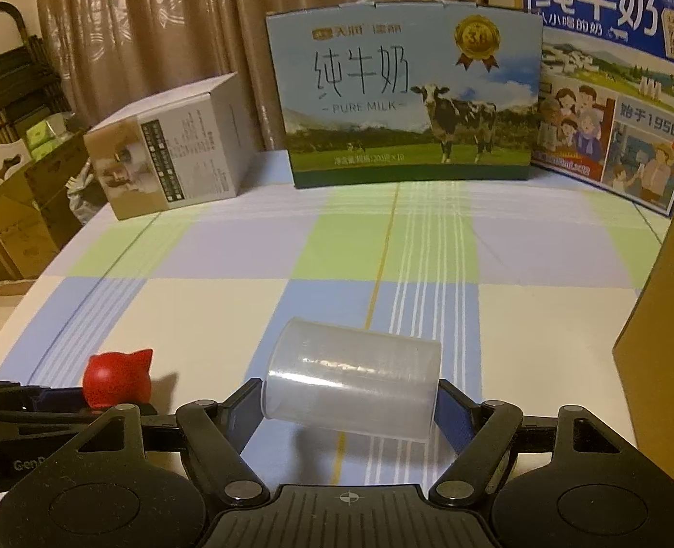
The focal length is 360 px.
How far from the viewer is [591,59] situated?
10.68 inches

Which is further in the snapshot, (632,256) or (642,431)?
(632,256)

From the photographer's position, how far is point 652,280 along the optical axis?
0.145 m

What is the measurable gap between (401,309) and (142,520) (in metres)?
0.219

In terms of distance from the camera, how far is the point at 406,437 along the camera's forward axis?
121 millimetres

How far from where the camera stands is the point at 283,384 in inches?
5.07

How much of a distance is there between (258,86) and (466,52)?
41.62 inches

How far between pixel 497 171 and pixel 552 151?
0.092 m

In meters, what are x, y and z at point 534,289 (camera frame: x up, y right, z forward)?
(-0.010, 0.147, 0.243)

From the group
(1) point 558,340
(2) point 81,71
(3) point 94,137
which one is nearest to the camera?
(1) point 558,340

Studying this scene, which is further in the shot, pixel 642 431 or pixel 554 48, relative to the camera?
pixel 554 48

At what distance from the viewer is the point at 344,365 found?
0.428 ft

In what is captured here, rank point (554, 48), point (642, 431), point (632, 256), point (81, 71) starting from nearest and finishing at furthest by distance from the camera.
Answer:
point (642, 431)
point (632, 256)
point (554, 48)
point (81, 71)

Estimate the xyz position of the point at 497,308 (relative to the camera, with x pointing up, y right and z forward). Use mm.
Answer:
(-23, 112, 235)

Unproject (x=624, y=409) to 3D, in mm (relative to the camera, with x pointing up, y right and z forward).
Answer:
(-79, 174, 156)

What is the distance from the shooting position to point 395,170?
380 millimetres

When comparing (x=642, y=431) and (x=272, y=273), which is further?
(x=272, y=273)

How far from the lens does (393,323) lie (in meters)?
0.237

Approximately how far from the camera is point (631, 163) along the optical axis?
0.302 m

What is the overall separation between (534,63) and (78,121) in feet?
4.506

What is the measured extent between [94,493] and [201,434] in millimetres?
33

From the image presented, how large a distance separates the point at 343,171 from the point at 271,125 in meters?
0.989

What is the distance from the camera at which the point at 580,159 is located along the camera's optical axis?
1.148 ft
